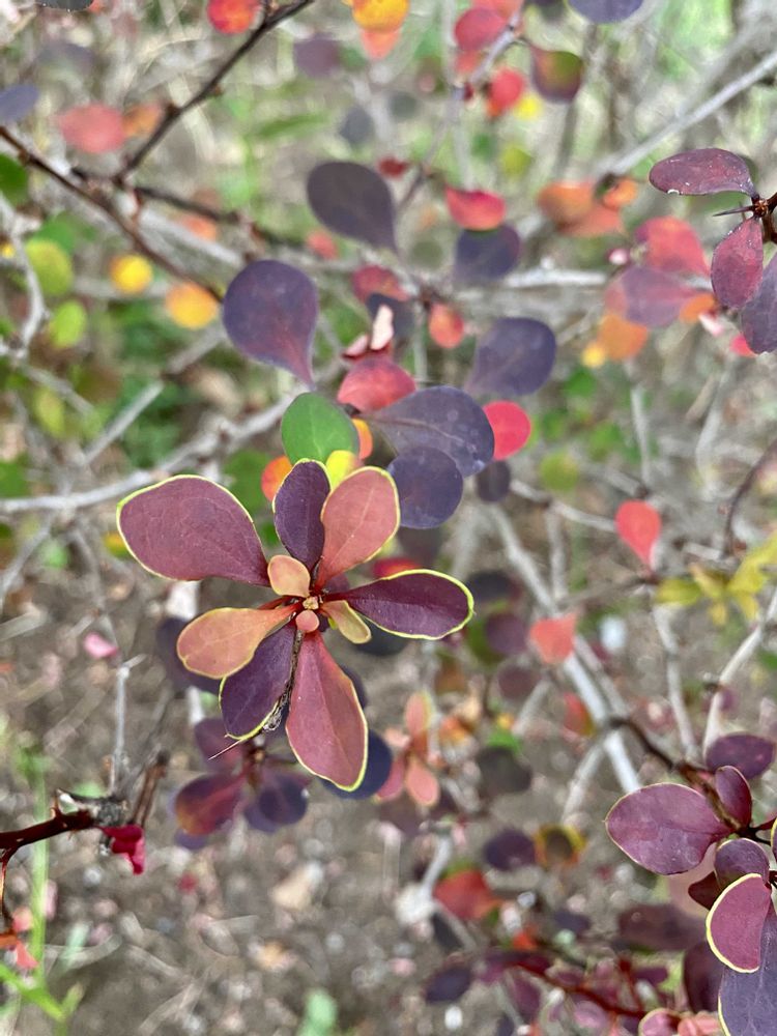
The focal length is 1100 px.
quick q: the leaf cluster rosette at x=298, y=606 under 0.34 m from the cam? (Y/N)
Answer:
Y
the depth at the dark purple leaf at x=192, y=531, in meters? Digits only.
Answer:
0.164
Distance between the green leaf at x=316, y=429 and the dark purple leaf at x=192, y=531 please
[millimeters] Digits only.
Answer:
27
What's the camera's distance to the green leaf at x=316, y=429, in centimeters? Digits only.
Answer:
17.7
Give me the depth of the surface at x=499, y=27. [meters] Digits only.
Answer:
0.239
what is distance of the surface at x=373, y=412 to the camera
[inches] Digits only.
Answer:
7.7
